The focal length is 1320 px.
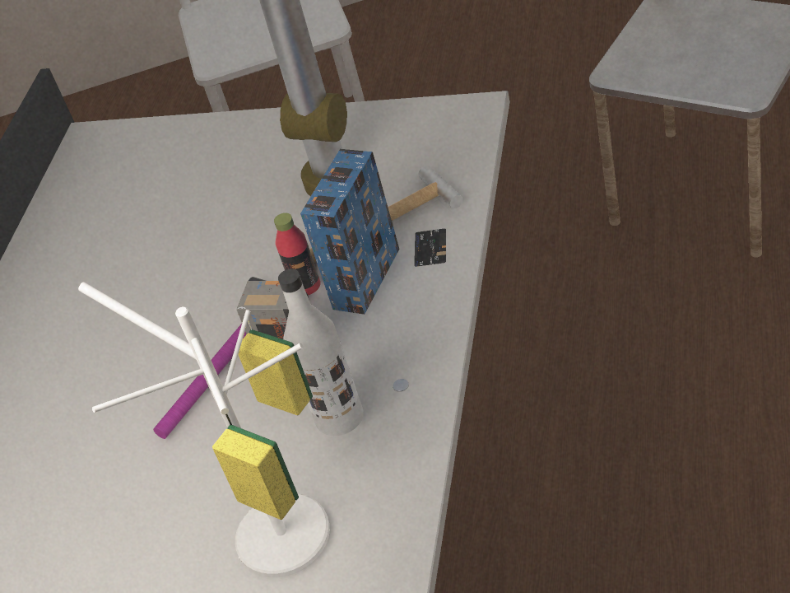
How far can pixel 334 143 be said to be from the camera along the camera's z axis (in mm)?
2346

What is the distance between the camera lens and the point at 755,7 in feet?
10.59

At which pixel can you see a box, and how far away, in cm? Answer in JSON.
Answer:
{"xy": [350, 231], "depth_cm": 207.9}

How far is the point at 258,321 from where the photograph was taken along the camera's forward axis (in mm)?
2000

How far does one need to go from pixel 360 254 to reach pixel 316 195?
0.416 feet

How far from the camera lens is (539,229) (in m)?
3.51

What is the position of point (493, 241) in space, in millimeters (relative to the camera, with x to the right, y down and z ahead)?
(261, -145, 3511)

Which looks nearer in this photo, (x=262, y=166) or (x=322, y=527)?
(x=322, y=527)

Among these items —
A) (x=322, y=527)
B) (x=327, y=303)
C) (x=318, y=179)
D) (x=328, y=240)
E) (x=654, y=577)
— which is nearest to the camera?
(x=322, y=527)

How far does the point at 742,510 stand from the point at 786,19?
3.939ft

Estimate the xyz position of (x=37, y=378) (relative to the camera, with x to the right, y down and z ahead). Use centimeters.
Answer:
(-60.1, 13.8, 222.0)

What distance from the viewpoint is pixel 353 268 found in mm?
2105

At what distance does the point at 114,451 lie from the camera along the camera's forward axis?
2.06 m

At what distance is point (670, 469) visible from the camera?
113.24 inches

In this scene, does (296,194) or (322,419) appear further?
(296,194)

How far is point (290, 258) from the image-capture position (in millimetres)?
2168

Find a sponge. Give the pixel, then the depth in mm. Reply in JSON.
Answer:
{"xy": [256, 471], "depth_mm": 1464}

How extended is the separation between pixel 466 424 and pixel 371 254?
3.328 ft

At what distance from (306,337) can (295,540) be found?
28.6 cm
